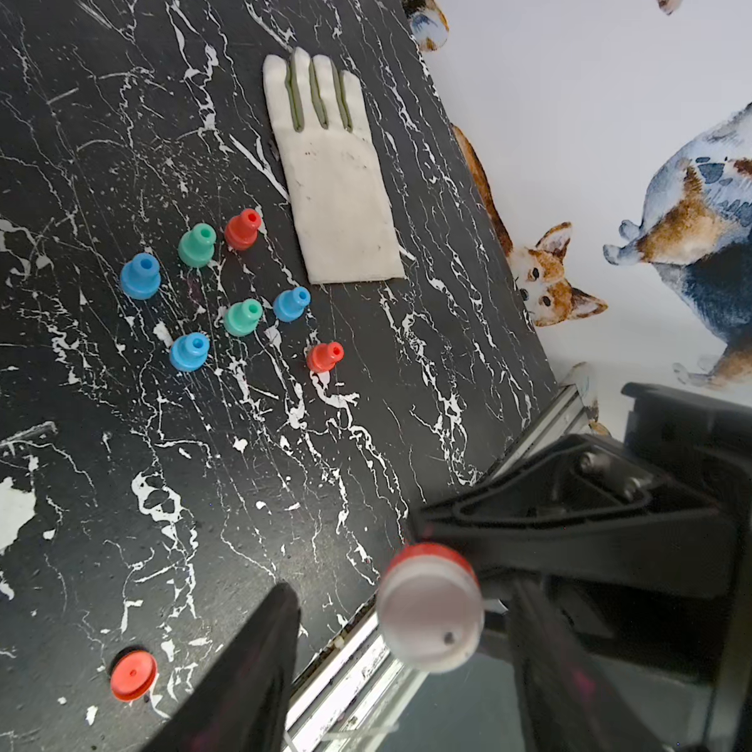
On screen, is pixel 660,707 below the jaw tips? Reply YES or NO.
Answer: YES.
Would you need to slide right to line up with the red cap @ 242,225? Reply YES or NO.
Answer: NO
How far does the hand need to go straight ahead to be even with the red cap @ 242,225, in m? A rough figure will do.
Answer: 0.31 m from the fingertips.
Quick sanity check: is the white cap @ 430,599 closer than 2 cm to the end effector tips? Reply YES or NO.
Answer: YES
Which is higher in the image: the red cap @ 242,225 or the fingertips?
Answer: In the image, the red cap @ 242,225 appears higher than the fingertips.
